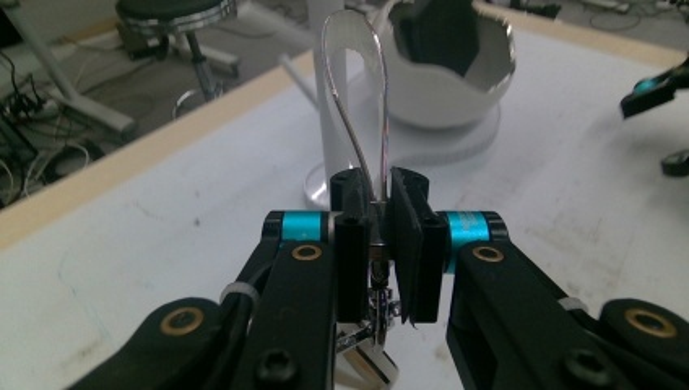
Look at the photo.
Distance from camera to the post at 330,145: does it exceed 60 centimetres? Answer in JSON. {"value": false}
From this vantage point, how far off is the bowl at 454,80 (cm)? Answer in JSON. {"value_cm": 26.8}
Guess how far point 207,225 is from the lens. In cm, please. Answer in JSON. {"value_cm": 28.2}
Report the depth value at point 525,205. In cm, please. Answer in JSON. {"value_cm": 29.2}
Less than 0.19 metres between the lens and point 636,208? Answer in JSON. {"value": false}
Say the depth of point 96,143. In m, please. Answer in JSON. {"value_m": 1.344}
